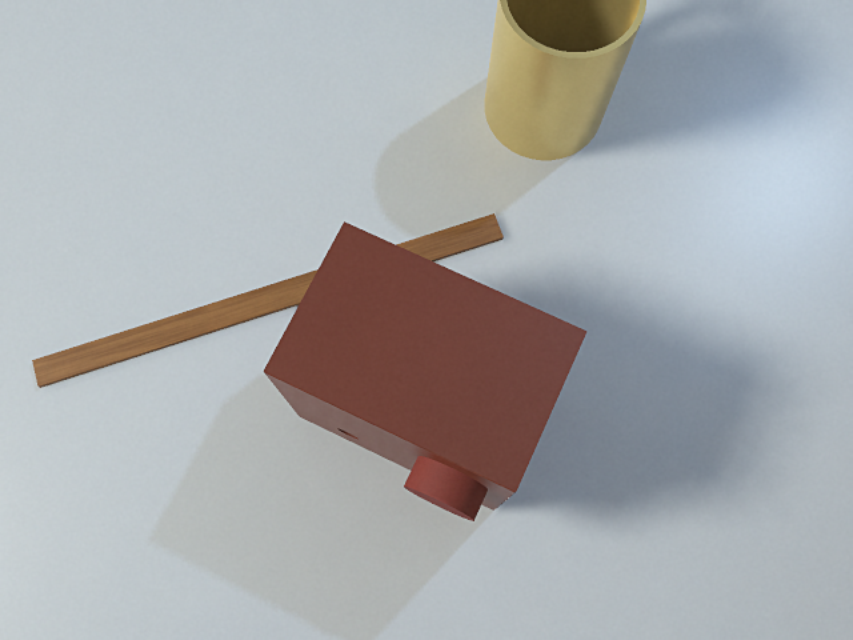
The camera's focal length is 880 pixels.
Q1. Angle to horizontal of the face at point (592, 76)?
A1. 90°

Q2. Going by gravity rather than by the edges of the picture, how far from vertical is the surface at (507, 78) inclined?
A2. 0°

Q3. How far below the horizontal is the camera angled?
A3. 74°

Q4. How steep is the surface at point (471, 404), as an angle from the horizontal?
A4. 0°

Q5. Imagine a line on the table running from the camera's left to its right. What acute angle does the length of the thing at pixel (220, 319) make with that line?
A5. 19°

